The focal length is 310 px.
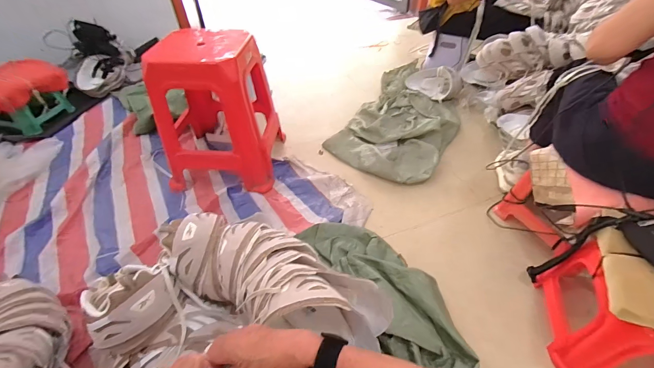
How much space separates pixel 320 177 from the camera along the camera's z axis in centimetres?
129.1

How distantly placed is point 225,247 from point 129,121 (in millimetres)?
1455

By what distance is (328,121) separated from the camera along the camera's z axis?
5.507 feet

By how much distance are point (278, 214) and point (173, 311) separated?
2.070 ft

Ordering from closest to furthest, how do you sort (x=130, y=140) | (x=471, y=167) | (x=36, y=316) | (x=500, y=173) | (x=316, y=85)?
1. (x=36, y=316)
2. (x=500, y=173)
3. (x=471, y=167)
4. (x=130, y=140)
5. (x=316, y=85)

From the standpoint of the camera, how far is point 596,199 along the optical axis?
815 millimetres

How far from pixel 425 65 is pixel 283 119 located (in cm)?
106.9

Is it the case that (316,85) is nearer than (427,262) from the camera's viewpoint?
No

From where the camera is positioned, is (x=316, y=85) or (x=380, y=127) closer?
(x=380, y=127)

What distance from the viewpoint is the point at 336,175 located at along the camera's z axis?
132.0cm

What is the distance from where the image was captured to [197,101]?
4.607 feet

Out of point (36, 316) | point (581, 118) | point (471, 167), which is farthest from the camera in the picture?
point (471, 167)

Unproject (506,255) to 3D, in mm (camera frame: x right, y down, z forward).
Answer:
(606, 240, 1043)

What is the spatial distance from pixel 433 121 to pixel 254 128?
79.4 cm

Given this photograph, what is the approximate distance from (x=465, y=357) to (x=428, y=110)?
1256 millimetres

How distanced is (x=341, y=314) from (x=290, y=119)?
1280 mm

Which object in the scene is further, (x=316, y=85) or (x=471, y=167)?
(x=316, y=85)

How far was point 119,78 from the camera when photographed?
6.272 ft

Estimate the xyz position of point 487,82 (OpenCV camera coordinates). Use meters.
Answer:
(0.886, -0.557, 1.702)

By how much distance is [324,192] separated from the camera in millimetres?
1240

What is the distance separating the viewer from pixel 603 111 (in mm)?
766

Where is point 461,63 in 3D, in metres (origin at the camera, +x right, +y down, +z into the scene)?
(0.810, -0.724, 1.861)

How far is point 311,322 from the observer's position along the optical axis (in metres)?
0.550
